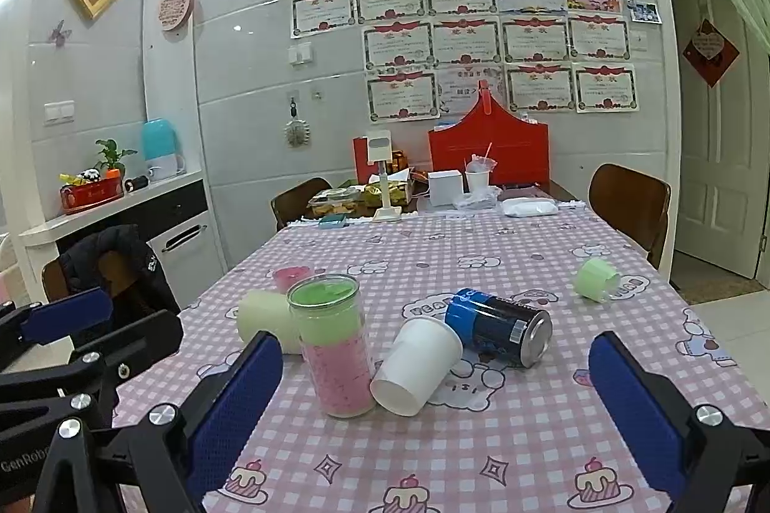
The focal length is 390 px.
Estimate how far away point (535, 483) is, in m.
0.252
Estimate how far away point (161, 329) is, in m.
0.120
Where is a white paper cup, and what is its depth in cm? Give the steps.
Pixel: (427, 348)
Endpoints: (391, 347), (439, 384)
Size in pixels = sqrt((439 - 391)^2 + (384 - 347)^2) = 61 px
Physical size: about 5.9 cm
Depth = focal length * physical size / size in pixels = 390 * 5.9 / 61 = 37.7 cm
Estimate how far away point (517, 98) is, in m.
1.423
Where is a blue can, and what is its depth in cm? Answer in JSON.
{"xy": [499, 326], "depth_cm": 39.6}
